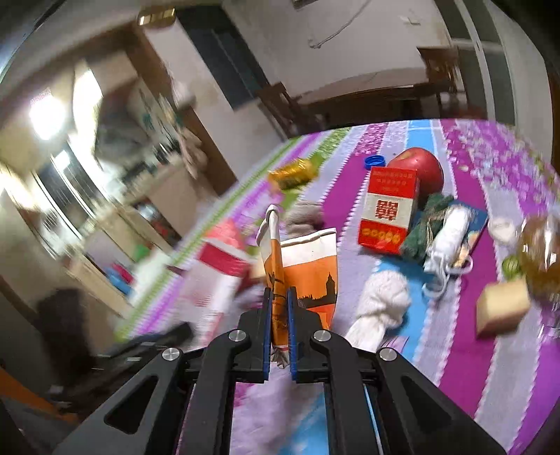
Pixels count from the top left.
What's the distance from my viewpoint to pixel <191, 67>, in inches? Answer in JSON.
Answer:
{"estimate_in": 45.8}
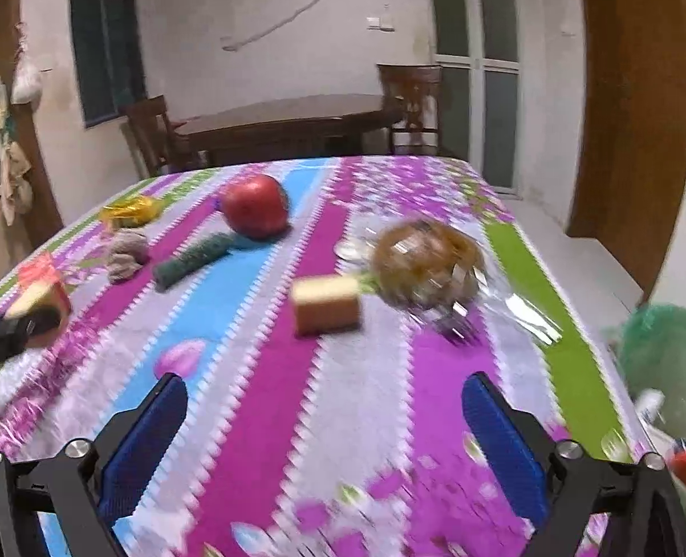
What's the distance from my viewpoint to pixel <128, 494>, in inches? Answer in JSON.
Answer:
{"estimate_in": 2.3}
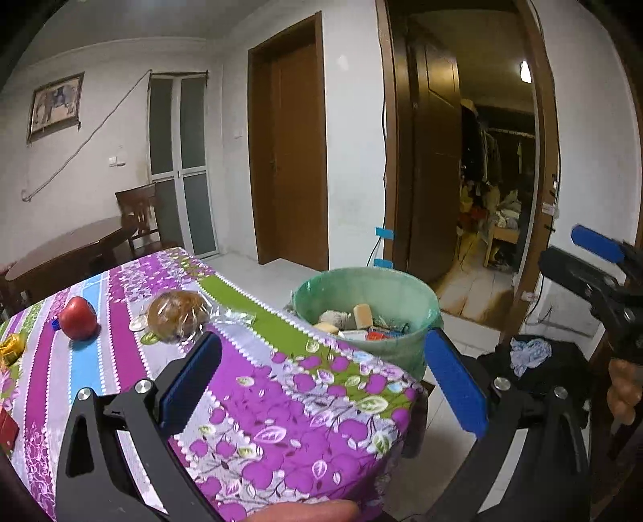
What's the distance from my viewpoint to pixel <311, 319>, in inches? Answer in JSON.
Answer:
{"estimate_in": 17.4}
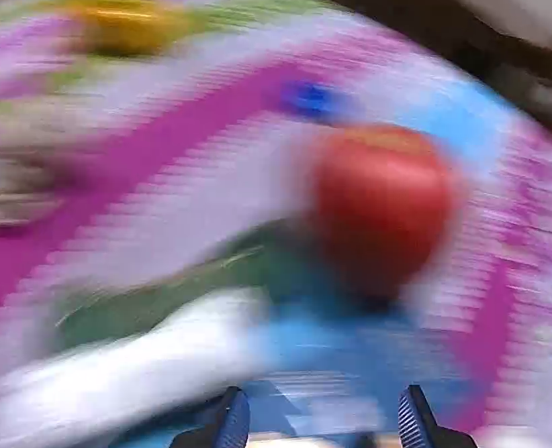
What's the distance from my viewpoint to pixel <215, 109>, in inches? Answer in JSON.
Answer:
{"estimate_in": 10.1}
